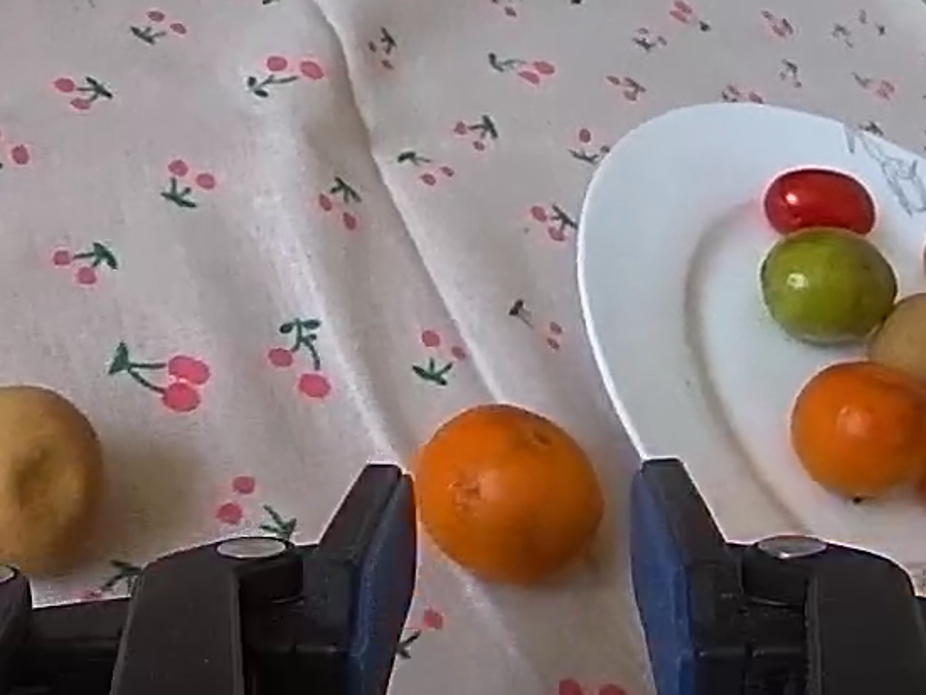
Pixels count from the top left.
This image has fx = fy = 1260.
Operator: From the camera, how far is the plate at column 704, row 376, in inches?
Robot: I'd estimate 10.4 in.
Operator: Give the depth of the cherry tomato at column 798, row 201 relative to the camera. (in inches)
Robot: About 12.3 in.
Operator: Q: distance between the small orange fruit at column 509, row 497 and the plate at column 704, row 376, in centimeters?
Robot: roughly 7.7 cm
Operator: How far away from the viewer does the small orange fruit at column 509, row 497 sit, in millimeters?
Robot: 199 mm.
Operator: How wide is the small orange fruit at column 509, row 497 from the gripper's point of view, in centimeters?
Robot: I'd estimate 3.1 cm.
